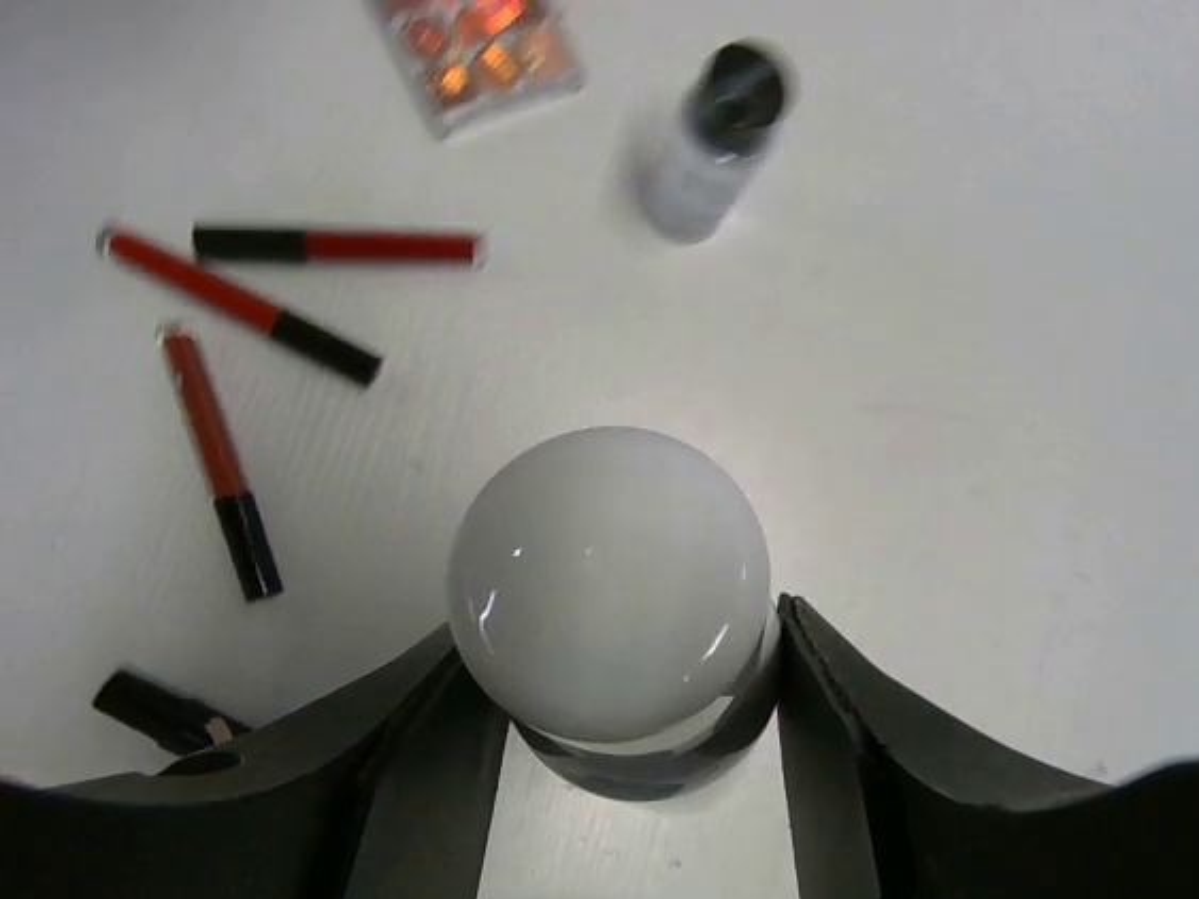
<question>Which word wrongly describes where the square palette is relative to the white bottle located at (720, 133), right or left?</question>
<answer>Right</answer>
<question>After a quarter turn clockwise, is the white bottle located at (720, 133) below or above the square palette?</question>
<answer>Below</answer>
